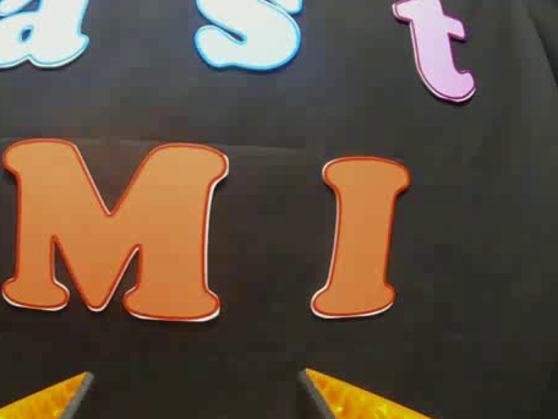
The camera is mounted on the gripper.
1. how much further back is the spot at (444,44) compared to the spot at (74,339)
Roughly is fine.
about 0.23 m
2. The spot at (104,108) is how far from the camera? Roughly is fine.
about 0.54 m
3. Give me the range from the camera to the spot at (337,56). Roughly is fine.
about 0.67 m
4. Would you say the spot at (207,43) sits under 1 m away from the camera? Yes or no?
yes
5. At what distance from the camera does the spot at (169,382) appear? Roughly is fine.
about 0.57 m
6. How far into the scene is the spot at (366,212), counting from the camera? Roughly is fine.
about 0.66 m
